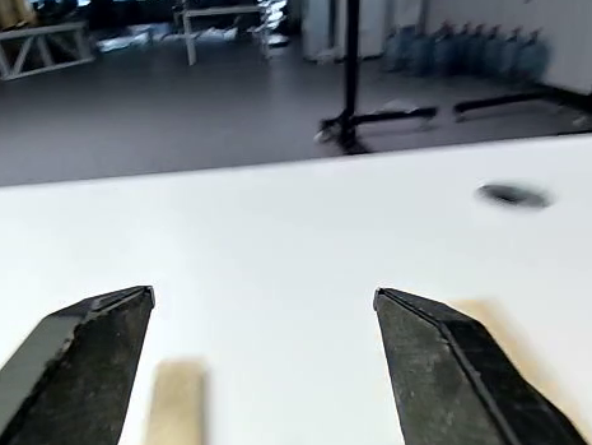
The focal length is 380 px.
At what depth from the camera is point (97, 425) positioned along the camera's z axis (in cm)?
6.5

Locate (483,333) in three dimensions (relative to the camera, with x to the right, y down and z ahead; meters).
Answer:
(0.033, 0.020, 0.069)

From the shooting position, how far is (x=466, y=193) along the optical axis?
15.14 inches

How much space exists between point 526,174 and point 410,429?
16.01 inches

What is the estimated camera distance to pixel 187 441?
0.561ft

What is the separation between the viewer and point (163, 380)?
0.200 metres

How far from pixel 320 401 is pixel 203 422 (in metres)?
0.061

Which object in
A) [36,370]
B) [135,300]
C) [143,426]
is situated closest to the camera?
[36,370]

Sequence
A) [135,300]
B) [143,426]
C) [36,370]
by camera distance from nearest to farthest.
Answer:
[36,370] → [135,300] → [143,426]

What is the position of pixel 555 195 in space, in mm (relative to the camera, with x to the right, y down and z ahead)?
(236, -23, 373)

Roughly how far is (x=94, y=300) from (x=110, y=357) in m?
0.013

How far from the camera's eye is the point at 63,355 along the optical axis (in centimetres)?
5.9

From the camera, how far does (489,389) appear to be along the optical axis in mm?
57

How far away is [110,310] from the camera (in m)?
0.075

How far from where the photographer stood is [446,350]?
0.065 meters

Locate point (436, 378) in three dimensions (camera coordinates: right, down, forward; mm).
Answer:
(25, 28, 67)

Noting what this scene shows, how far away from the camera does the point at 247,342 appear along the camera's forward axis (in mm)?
227

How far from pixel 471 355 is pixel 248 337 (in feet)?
0.606

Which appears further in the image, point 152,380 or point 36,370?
point 152,380

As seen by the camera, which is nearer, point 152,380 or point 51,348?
point 51,348

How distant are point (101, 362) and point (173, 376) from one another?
5.91 inches

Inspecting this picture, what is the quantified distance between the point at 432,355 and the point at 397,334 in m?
0.015

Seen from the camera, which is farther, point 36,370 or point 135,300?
point 135,300
